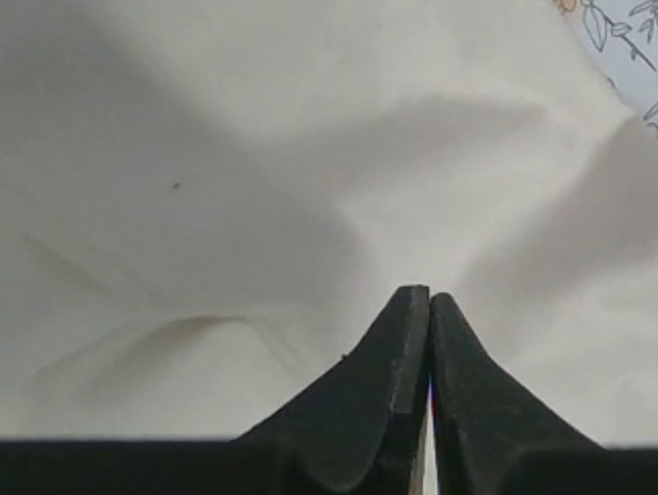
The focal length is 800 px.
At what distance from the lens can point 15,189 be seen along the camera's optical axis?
17.8cm

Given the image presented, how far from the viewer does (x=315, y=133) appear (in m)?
0.190

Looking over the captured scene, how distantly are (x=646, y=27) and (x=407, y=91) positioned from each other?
7.0cm

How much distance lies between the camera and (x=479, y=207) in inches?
7.95

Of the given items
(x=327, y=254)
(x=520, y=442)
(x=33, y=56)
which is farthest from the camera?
(x=327, y=254)

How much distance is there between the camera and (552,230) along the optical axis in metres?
0.203

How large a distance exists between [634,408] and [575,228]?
58 millimetres

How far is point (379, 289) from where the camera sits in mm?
198

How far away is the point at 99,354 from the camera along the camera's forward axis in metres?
0.192

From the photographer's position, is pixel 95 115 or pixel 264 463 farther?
pixel 95 115

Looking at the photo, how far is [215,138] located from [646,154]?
11.3 centimetres

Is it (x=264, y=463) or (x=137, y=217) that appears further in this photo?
(x=137, y=217)

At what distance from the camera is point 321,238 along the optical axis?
0.195 m

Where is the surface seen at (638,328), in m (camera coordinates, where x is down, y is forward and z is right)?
(0.022, 0.210, 0.084)

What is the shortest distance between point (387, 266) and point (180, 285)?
49mm

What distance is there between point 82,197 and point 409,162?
0.248 ft

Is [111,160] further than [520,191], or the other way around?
[520,191]

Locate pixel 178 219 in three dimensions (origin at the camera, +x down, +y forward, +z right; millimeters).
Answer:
(-6, 188, -34)

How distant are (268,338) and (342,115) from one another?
0.056m

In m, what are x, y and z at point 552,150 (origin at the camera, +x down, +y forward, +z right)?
(-0.025, 0.203, 0.058)

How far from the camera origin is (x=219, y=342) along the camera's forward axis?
19.6 centimetres

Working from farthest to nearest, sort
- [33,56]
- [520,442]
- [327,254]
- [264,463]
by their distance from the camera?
[327,254] > [33,56] > [520,442] > [264,463]

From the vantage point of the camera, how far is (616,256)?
20.2 cm
